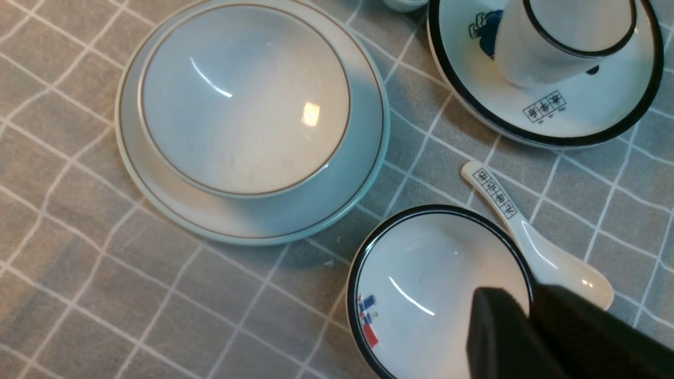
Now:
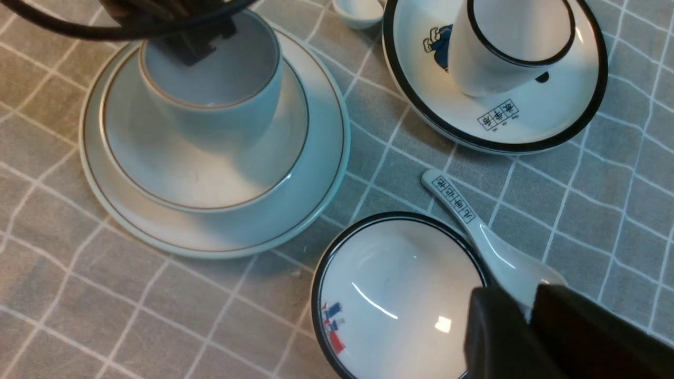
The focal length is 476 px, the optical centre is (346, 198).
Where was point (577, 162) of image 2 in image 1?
[624, 159]
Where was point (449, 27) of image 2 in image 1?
[497, 13]
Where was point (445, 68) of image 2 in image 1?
[491, 56]
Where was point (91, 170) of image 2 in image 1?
[127, 150]
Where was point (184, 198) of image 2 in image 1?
[220, 183]
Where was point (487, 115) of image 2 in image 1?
[533, 106]
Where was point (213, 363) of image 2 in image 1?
[244, 351]
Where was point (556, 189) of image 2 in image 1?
[601, 186]
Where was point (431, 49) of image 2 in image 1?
[477, 35]
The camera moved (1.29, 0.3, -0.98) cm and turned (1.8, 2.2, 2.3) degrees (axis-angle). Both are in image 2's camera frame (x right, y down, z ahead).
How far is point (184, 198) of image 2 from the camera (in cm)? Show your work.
In image 1: (220, 183)
Lens distortion: small
Without the rotation = (220, 183) rotated by (-1.8, -2.2, -2.3) degrees = (200, 203)
Disparity in x = 200 - 184 = 16 px
Pixels from centre = 200 - 346 = -146 px
Depth = (focal length × move right - pixels from centre × move ahead) / disparity = (476 × 1.29 - (-146) × (-0.98)) / 16 = (614.04 - 143.08) / 16 = 470.96 / 16 = 29.4 cm
